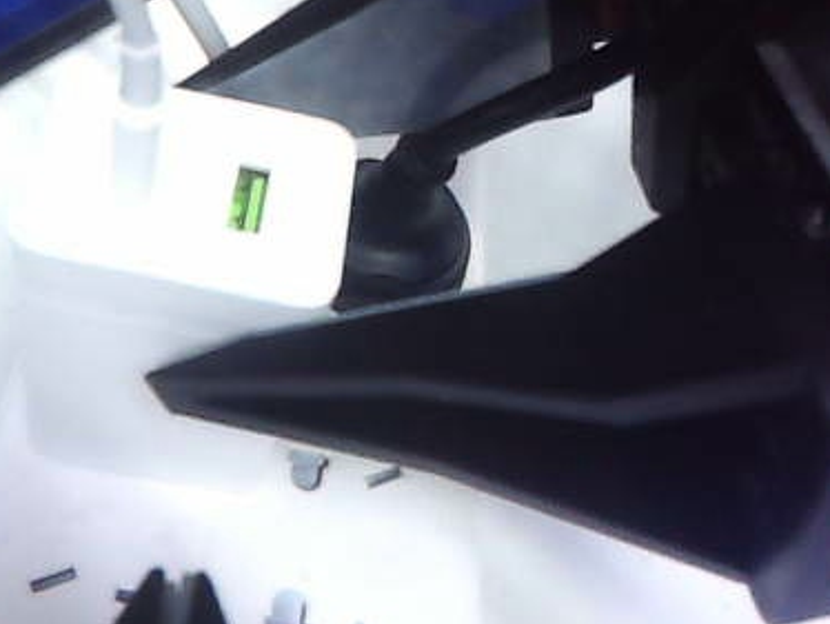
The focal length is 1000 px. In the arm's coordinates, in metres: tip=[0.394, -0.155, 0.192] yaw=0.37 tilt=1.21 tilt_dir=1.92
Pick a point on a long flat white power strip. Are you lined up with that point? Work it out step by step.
Long flat white power strip: at (214, 527)
Going straight down, the gripper lands: below the image
Error right in the image: about 0.001 m
Error up in the image: about 0.042 m
Image right, in the arm's axes = (cos(yaw), sin(yaw)) = (cos(0.37), sin(0.37)) = (0.932, 0.362)
Image up, in the arm's axes = (-sin(yaw), cos(yaw)) = (-0.362, 0.932)
Move = error right * image right + error up * image up = 0.001 * (0.932, 0.362) + 0.042 * (-0.362, 0.932) = (-0.014, 0.040) m
Target = tip + move = (0.394, -0.155) + (-0.014, 0.040) = (0.380, -0.115) m
Distance to move = sqrt((-0.014)^2 + 0.040^2) = 0.042 m
Lined up (within 0.02 m)? 0.042 >= 0.02, so no
